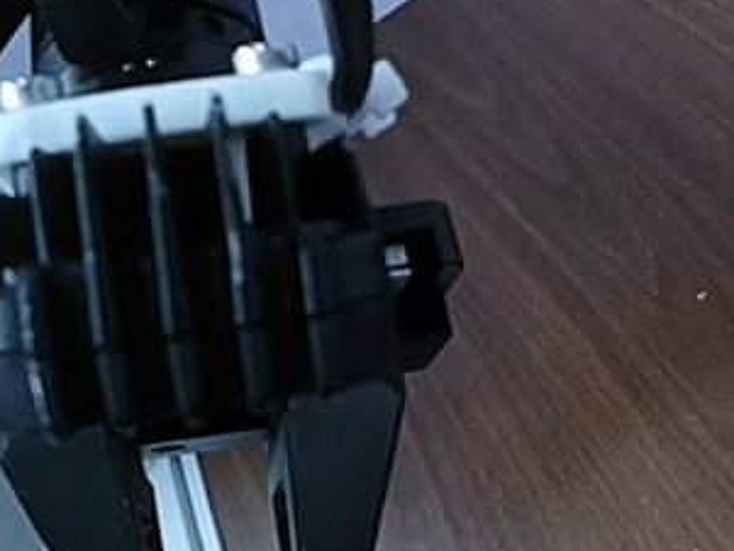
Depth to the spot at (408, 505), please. about 412 millimetres
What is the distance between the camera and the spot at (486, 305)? about 458 millimetres
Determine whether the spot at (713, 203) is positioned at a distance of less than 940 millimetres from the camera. yes
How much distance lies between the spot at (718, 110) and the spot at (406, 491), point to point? about 280 millimetres
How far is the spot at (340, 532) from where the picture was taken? about 134 millimetres
